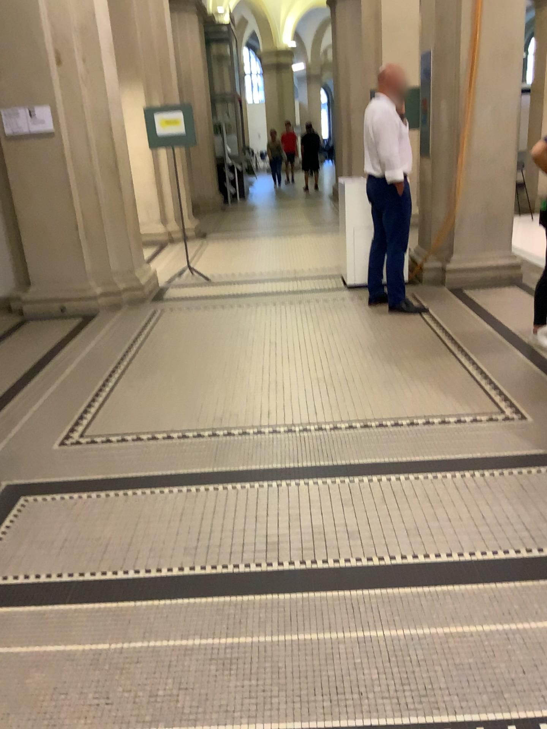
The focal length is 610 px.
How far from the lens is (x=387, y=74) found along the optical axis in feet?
15.3

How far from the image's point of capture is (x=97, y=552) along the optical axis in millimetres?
2252

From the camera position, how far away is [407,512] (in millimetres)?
2348

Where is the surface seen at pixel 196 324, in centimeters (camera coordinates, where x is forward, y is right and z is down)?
(477, -60, -25)

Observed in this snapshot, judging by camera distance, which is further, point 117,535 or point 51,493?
point 51,493

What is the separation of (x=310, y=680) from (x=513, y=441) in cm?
159

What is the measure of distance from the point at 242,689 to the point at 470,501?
118cm

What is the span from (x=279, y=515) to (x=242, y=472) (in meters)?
0.37

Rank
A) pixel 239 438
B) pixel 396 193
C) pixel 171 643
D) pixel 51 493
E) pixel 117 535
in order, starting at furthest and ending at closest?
pixel 396 193
pixel 239 438
pixel 51 493
pixel 117 535
pixel 171 643

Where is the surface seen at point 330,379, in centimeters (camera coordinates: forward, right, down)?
(362, 35, 13)

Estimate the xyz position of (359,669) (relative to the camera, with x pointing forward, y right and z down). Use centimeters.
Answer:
(170, 24, 88)

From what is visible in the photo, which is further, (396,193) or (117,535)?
(396,193)

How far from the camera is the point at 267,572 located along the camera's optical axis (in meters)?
2.08

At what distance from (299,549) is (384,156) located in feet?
11.3

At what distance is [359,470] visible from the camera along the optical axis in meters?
2.66

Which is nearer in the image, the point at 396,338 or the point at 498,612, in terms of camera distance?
the point at 498,612

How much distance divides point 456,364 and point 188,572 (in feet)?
7.26

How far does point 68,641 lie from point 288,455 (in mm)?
1262

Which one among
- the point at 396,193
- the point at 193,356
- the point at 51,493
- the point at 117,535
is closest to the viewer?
the point at 117,535

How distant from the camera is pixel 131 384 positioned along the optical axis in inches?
148

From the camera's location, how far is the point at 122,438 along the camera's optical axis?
3096 millimetres

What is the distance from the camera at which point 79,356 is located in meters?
4.32

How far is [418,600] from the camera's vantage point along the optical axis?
1.92 m
